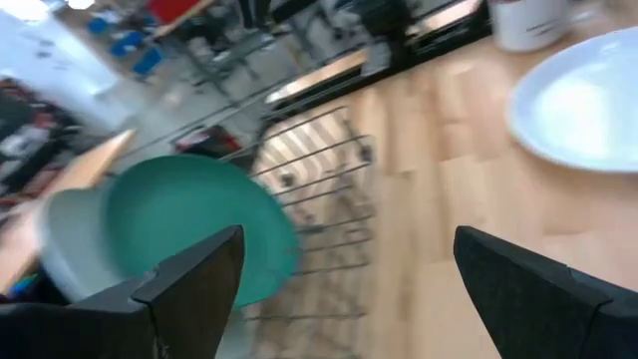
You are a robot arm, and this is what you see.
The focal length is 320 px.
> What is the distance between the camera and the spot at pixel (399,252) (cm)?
Close to 40.2 cm.
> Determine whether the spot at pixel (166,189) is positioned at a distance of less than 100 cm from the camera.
Yes
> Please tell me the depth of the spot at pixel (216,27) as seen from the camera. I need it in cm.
Its depth is about 329.7 cm.
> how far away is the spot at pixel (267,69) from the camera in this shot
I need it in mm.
Looks like 3621 mm.
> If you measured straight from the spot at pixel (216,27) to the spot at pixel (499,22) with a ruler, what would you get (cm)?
Straight line: 338.6 cm.
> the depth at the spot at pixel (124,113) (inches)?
I'd estimate 166.7 in.
